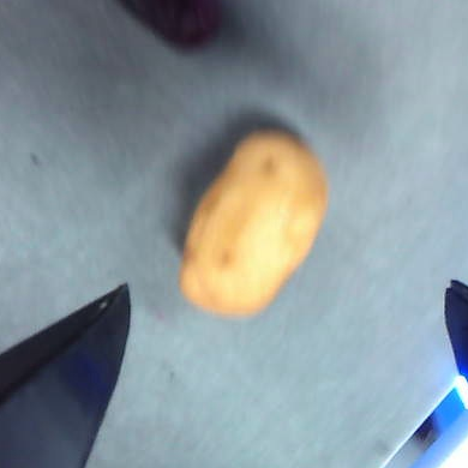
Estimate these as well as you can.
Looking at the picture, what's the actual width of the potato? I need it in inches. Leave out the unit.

2.2

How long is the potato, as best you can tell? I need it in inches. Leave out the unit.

3.6

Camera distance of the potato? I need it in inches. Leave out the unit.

9.6

